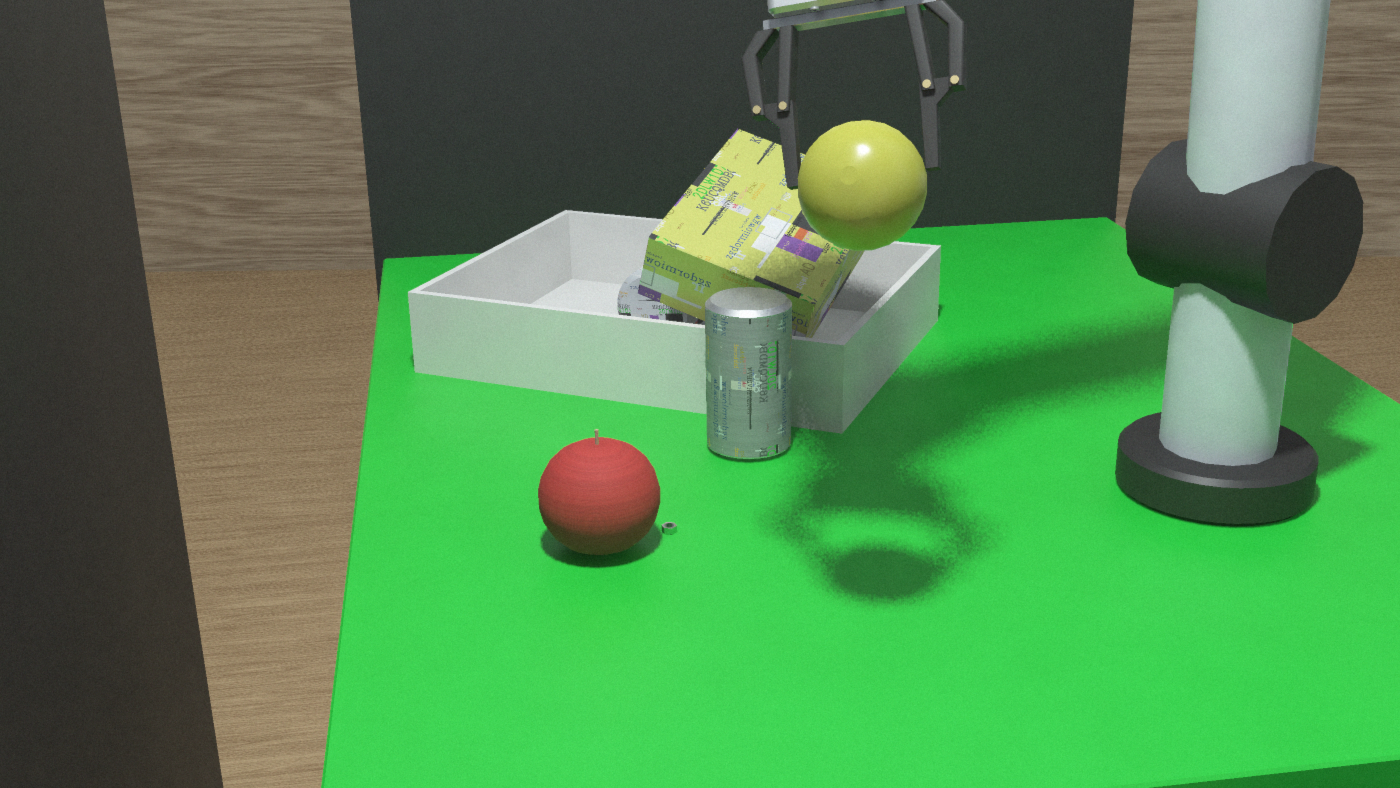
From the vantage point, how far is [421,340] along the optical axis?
1368mm

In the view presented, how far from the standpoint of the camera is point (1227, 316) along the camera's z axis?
1046mm

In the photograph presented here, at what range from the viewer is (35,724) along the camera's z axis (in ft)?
3.907

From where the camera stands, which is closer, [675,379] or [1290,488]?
[1290,488]

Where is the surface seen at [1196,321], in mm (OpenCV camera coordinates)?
(341, -50, 1061)

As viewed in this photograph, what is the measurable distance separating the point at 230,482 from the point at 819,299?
7.801 feet

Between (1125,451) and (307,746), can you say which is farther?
(307,746)

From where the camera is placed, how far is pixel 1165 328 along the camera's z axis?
146.2 cm

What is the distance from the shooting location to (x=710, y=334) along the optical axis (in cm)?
116.5

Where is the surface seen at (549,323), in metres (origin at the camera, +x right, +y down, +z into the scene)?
(-0.127, -0.060, 1.309)

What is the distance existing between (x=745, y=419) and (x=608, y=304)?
0.411 metres

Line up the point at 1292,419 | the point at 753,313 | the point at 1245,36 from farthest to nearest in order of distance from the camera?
the point at 1292,419 > the point at 753,313 > the point at 1245,36

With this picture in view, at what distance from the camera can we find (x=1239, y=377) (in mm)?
1059

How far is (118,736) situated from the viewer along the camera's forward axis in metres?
1.443

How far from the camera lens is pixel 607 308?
1535 millimetres

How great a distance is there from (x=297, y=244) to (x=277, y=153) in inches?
11.29

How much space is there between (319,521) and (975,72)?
1.872m
